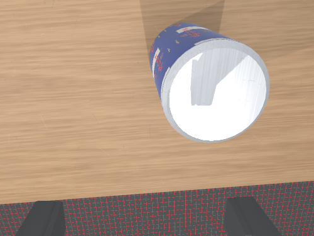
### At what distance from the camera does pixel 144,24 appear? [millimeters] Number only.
263

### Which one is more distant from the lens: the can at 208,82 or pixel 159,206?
pixel 159,206

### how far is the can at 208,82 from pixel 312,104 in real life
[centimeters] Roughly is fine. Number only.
21

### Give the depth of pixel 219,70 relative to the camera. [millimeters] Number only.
161

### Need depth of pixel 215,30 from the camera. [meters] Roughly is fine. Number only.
0.27

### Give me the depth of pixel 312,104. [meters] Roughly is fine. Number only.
0.31

